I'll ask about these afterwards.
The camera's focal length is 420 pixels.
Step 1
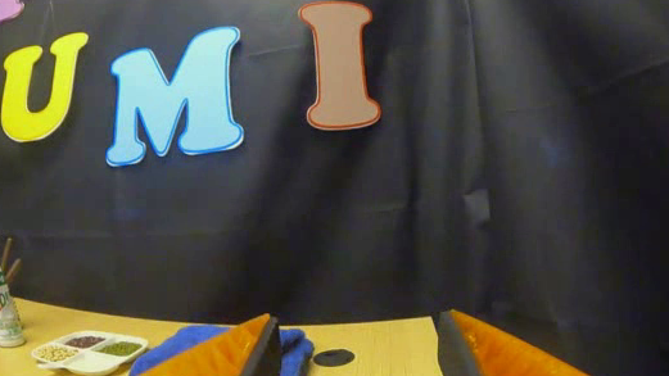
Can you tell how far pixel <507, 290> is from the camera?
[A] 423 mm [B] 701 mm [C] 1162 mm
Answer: B
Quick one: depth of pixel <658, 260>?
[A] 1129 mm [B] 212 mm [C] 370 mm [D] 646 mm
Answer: C
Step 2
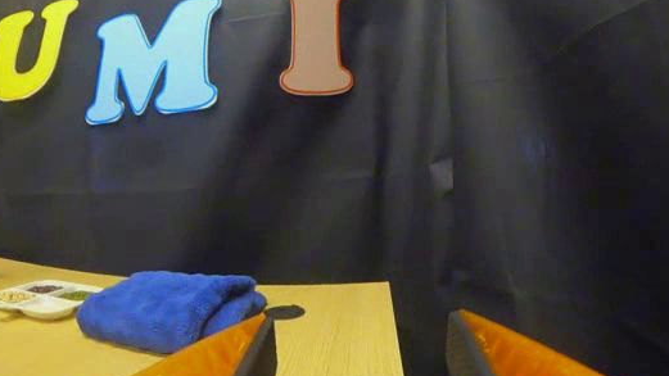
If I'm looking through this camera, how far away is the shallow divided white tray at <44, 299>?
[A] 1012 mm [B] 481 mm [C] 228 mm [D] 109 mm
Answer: B
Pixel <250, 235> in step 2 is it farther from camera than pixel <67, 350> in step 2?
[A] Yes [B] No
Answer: A
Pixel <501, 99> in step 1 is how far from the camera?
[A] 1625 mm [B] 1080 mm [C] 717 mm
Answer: C
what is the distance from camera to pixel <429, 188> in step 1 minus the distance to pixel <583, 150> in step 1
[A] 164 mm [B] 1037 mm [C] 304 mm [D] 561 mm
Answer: C
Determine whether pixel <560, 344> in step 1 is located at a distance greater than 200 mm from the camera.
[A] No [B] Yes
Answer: B
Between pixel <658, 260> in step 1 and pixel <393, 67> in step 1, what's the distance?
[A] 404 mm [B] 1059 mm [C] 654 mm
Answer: C
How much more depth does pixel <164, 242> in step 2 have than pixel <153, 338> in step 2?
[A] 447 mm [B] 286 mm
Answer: A
